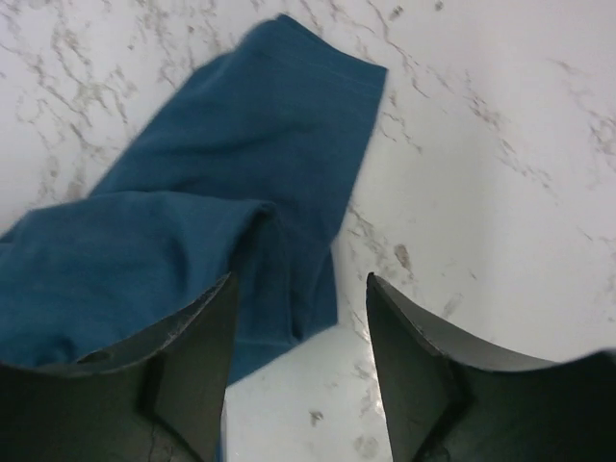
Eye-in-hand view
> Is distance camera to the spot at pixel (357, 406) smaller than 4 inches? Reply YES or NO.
NO
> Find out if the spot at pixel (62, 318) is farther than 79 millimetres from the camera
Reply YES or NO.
YES
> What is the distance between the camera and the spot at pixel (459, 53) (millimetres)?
Close to 222 millimetres.
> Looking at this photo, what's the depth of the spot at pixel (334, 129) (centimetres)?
That's 21.1 centimetres.
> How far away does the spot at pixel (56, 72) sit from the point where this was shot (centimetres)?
Roughly 21.9 centimetres from the viewpoint.
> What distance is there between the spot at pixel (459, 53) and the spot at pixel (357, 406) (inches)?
Just about 8.4 inches.
